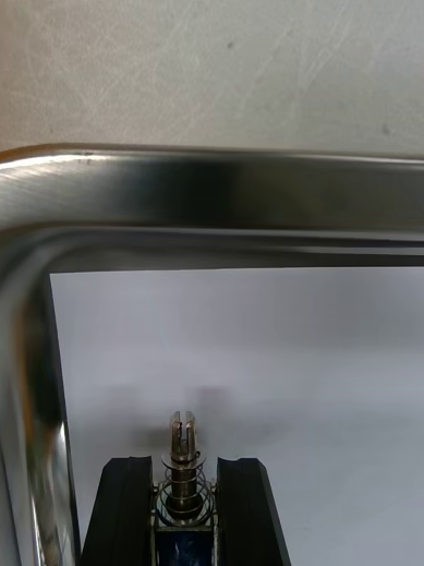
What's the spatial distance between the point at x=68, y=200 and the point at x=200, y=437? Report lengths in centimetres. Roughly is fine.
8 cm

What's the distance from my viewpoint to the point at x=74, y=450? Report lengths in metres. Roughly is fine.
0.11 m

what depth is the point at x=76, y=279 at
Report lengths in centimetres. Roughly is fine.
10 cm

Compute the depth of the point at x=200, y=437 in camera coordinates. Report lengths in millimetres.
113 mm

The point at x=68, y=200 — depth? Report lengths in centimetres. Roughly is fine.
6 cm

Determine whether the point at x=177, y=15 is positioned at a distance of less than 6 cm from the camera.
No

